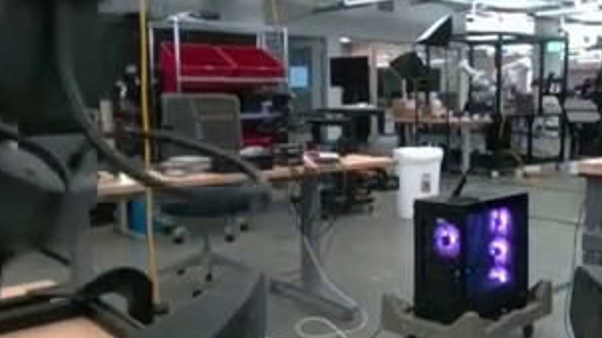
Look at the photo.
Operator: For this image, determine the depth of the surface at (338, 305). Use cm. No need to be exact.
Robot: It's roughly 289 centimetres from the lens.
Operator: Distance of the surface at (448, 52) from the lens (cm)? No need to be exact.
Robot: 498 centimetres or so.
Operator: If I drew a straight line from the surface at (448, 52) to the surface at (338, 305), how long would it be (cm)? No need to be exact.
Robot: They're about 277 centimetres apart.
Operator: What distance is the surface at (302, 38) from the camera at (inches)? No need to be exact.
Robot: 200 inches from the camera.
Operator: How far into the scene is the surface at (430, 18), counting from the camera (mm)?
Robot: It's roughly 5154 millimetres from the lens.
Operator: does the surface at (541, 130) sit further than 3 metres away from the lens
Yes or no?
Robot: yes
